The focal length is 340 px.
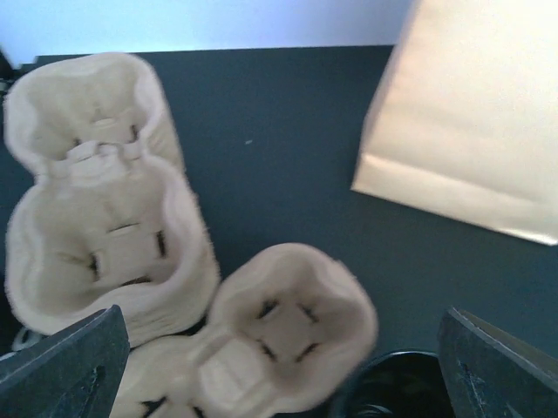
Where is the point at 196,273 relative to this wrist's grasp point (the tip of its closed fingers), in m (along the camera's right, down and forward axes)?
(-0.048, 0.002, 0.100)

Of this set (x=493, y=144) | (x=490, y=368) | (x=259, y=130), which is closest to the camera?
(x=490, y=368)

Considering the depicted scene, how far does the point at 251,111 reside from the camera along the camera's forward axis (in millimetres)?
426

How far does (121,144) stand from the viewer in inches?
9.27

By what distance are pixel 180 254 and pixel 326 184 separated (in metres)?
0.208

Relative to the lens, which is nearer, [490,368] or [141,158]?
[490,368]

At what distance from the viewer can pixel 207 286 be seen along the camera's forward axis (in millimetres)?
223

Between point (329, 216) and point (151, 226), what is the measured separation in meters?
0.176

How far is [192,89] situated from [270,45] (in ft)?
0.469

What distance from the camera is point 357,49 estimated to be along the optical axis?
51.1cm

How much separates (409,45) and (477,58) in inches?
1.73

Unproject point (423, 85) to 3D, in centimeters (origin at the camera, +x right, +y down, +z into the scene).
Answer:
(10.4, -9.1, 24.6)

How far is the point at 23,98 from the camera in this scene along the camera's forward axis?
0.247 meters

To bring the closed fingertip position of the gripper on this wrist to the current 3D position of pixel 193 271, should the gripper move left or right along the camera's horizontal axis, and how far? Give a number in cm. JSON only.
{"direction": "left", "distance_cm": 4.9}

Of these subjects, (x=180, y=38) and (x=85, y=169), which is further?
(x=180, y=38)

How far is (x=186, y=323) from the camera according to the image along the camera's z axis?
0.745 ft

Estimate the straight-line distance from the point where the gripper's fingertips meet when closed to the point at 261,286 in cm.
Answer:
16.7

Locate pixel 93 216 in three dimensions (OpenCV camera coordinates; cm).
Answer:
(-12.7, 0.3, 23.2)

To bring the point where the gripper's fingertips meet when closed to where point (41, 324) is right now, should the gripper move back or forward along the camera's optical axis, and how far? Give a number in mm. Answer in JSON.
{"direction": "forward", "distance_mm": 78}

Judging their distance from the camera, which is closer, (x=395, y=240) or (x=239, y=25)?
(x=395, y=240)

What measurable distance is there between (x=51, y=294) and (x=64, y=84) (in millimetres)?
170

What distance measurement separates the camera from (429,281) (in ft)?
1.028

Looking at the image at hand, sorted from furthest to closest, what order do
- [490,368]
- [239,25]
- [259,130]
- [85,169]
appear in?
[239,25]
[259,130]
[85,169]
[490,368]

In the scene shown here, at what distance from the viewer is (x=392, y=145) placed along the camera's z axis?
0.300 m

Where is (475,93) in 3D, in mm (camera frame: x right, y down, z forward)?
(138, -83, 239)

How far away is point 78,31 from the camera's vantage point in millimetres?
450

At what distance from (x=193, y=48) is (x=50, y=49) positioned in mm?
192
